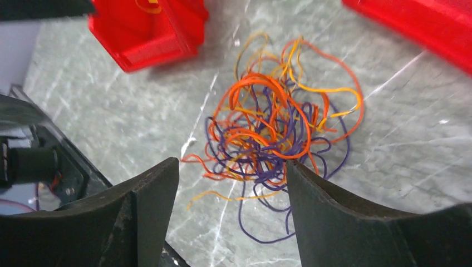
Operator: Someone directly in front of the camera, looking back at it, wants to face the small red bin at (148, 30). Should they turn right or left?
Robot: Right.
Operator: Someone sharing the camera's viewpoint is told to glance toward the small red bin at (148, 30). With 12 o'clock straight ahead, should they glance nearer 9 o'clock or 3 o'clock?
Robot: 9 o'clock.
